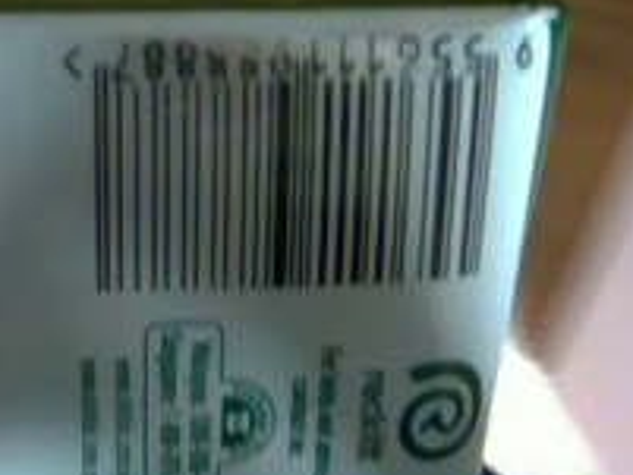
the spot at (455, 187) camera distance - 63 mm
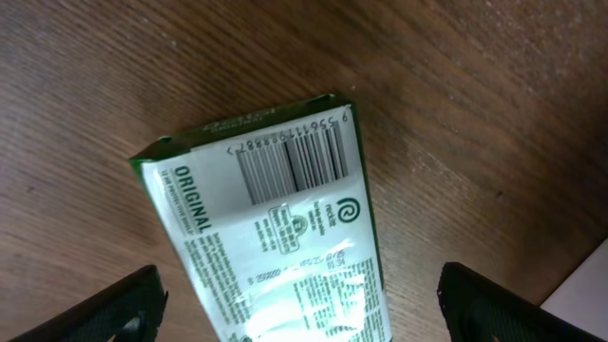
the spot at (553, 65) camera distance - 108 mm
